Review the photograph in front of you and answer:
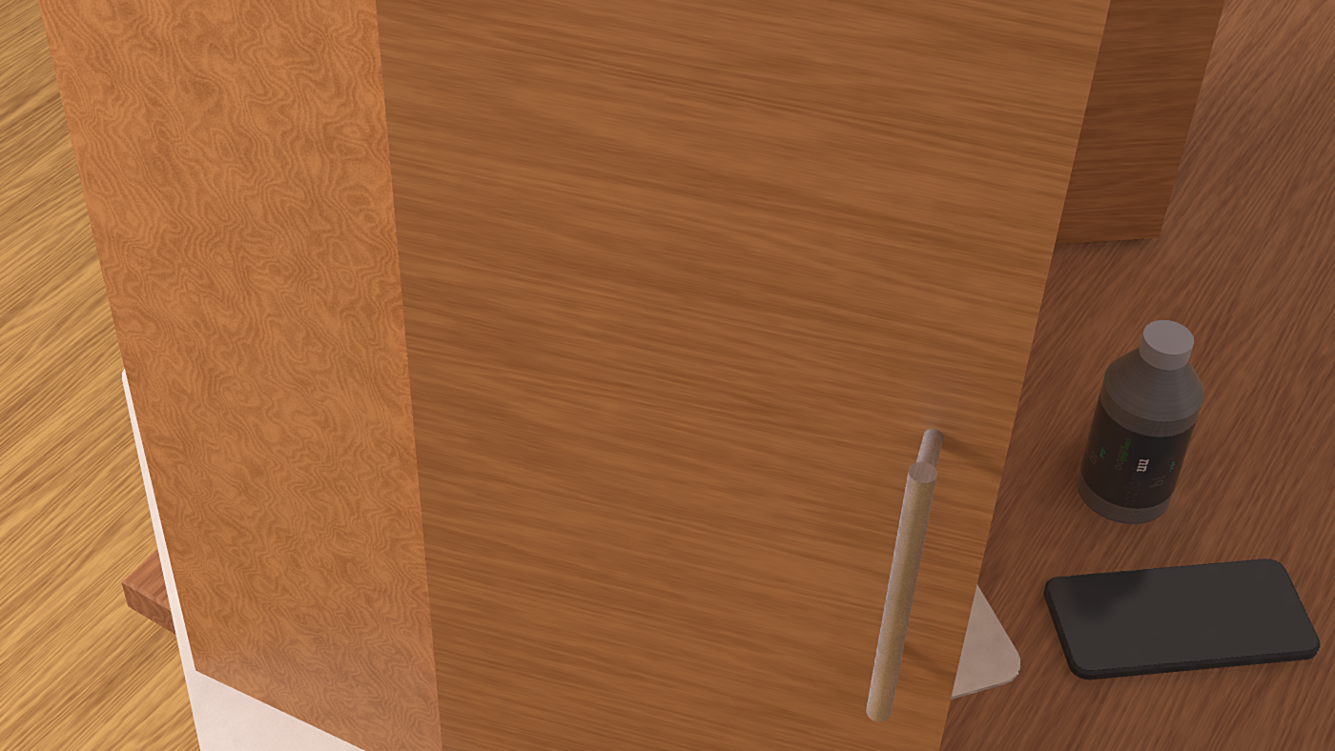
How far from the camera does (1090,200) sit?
1.370m

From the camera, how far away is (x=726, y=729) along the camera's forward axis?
3.014ft

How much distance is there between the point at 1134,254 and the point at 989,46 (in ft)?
2.671

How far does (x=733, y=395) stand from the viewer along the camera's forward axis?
2.502 feet

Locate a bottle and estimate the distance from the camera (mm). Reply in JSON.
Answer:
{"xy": [1141, 427], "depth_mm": 1150}

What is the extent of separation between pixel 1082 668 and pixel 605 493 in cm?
41.5

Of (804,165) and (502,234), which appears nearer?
(804,165)

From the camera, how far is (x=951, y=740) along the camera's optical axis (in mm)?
1087

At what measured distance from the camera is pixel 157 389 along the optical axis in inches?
36.56

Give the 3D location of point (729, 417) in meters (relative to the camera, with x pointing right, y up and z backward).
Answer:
(0.025, -0.017, -0.772)

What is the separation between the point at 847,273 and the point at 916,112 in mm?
79

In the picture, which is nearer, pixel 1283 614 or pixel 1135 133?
pixel 1283 614

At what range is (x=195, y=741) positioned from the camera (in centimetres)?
205.8

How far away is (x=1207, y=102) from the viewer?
1.537 meters

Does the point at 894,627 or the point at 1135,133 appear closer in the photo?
the point at 894,627

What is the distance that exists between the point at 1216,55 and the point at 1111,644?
653 mm

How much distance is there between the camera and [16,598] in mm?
2190

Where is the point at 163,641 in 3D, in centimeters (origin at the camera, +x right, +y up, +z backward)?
(-57.0, -30.2, -215.2)
